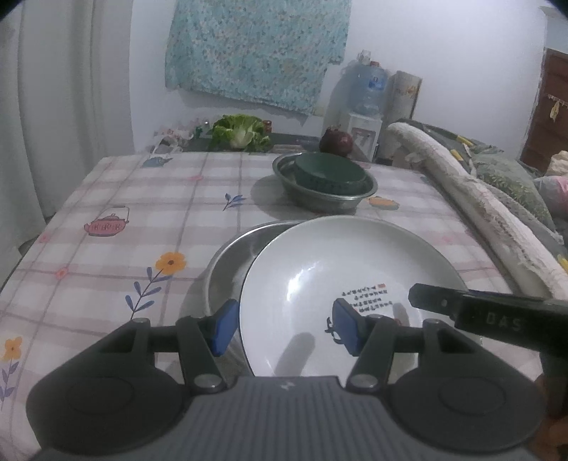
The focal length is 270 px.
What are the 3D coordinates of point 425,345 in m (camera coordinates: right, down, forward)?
(0.046, 0.034, 0.074)

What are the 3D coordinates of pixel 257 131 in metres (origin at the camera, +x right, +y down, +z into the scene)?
(-0.077, -0.313, 0.704)

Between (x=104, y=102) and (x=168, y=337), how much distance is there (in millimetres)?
1780

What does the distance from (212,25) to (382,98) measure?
1.41 m

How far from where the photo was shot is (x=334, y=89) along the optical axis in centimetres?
183.1

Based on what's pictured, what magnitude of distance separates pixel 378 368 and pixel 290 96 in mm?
2126

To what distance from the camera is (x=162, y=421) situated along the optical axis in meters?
0.04

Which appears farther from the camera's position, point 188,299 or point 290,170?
point 290,170

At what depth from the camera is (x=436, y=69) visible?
161.5cm

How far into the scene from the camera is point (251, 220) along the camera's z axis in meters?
0.36

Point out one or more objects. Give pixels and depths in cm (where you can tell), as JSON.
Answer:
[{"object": "lettuce", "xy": [241, 131], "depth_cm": 65.9}, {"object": "smaller steel bowl", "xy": [320, 200], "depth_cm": 36.3}, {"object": "checked tablecloth", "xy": [142, 220], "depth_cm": 33.0}, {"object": "water dispenser", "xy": [366, 103]}, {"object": "large steel bowl", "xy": [231, 262], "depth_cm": 24.4}, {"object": "dark green bowl", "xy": [330, 170], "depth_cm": 39.4}]

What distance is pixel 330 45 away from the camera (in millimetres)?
1589

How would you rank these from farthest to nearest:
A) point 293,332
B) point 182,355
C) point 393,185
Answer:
point 393,185
point 293,332
point 182,355

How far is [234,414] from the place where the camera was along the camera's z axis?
0.157 feet

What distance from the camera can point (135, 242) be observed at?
0.965ft

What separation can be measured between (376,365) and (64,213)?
0.47m

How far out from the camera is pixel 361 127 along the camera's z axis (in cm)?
179.1

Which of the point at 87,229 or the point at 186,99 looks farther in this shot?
the point at 186,99
